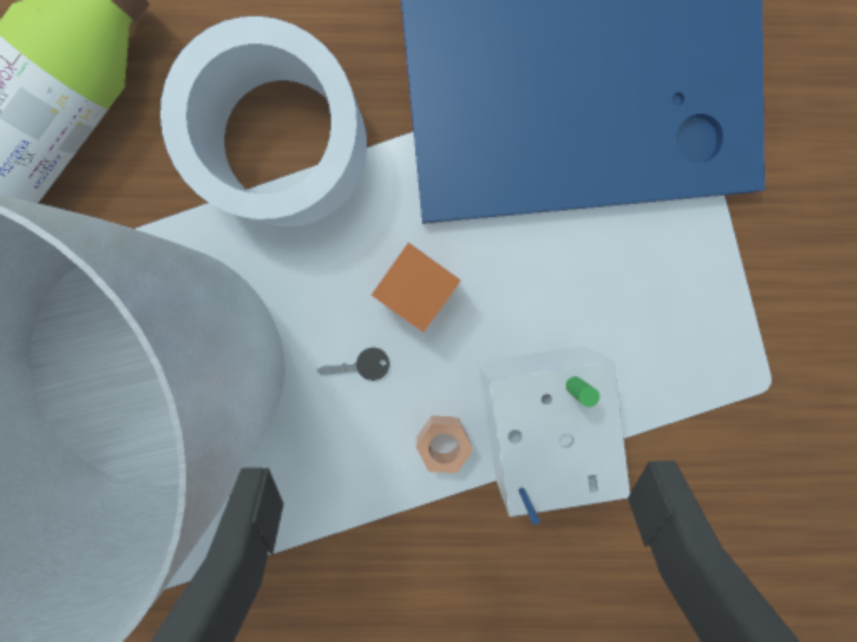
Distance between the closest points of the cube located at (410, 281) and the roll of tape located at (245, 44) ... 49 mm
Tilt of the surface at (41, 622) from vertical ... 3°
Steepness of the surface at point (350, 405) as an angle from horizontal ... 0°
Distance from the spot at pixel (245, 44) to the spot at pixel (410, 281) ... 149 mm
